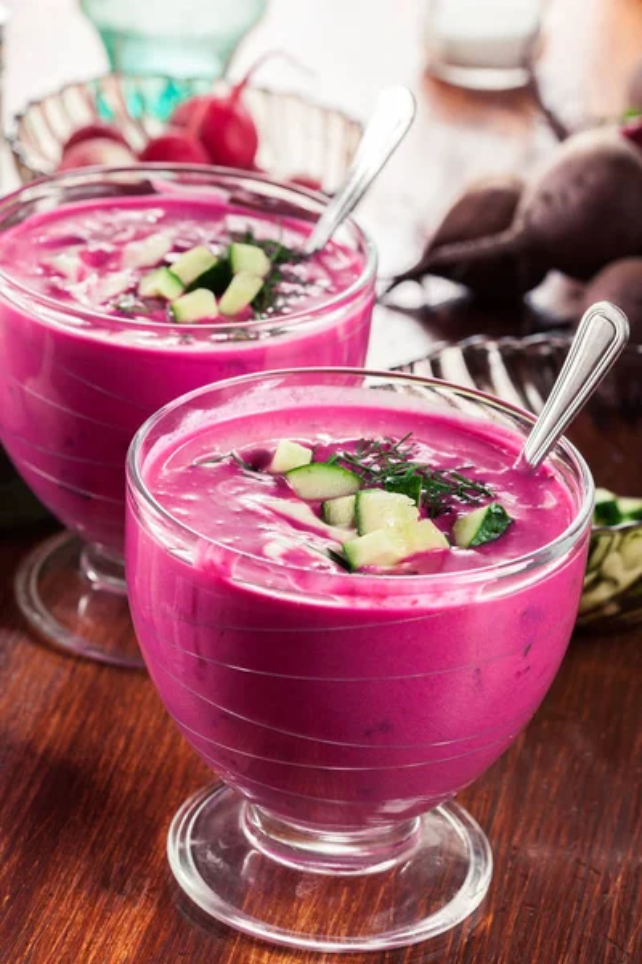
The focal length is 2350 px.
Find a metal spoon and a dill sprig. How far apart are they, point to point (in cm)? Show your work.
Metal spoon: at (366, 161), depth ≈ 66.5 cm
Dill sprig: at (411, 474), depth ≈ 54.4 cm
Difference in the image plane ≈ 8.9 cm
Depth difference = 66.5 - 54.4 = 12.1 cm
Distance = sqrt(difference in the image plane^2 + depth difference^2) = sqrt(8.9^2 + 12.1^2) = 15.0 cm
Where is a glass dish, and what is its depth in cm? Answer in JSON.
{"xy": [339, 688], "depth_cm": 51.5}
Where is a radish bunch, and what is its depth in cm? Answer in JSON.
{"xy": [183, 135], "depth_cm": 78.7}
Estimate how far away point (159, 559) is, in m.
0.525
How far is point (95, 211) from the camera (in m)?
0.678
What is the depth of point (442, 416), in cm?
57.8
